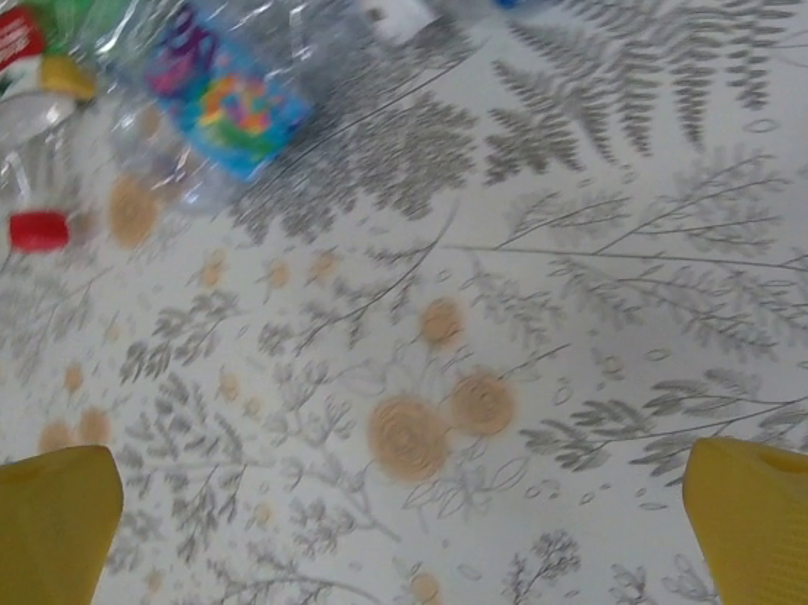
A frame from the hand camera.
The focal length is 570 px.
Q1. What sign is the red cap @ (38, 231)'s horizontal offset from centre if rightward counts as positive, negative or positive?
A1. Negative

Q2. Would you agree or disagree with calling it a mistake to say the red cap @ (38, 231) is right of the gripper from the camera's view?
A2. Agree

